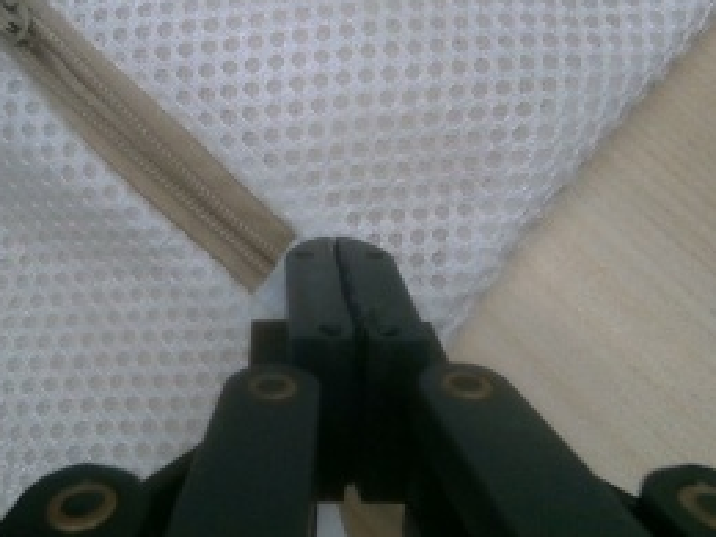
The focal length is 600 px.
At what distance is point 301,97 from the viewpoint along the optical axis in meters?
0.11

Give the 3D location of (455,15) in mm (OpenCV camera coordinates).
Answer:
(18, -49, 116)

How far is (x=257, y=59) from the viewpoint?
11.4cm

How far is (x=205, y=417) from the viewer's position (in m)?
0.09

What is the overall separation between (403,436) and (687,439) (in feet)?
0.22

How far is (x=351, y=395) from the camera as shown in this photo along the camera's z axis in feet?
0.24

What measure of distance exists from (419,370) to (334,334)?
11 mm

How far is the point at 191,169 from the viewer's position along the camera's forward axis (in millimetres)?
111

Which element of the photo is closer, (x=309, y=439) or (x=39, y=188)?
(x=309, y=439)

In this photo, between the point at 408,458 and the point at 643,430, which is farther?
the point at 643,430

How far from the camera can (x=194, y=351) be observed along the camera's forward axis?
0.10 metres

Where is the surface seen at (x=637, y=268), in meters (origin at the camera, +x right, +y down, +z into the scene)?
(0.050, 0.000, 0.116)

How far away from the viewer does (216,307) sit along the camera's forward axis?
97 millimetres

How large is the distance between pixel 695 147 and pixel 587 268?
0.100ft

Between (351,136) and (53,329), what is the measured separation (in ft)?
0.22

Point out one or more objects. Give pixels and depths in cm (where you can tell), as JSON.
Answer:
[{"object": "zipper", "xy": [152, 152], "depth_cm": 11.1}, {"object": "mesh bag", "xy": [359, 45]}]

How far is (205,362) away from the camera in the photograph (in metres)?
0.09

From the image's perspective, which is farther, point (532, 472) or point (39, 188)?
point (39, 188)
